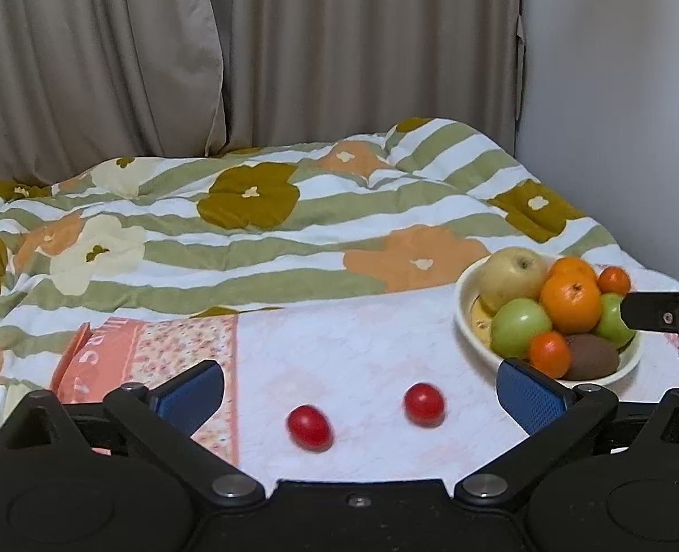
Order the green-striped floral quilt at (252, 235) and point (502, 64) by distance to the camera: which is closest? The green-striped floral quilt at (252, 235).
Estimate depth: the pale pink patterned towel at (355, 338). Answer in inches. Approximately 15.9 inches.
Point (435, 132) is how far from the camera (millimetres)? Approximately 1162 millimetres.
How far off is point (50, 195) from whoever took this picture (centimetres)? Approximately 121.3 centimetres.
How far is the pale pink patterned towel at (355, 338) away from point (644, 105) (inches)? Approximately 38.8 inches.
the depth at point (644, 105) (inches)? Approximately 31.9 inches.
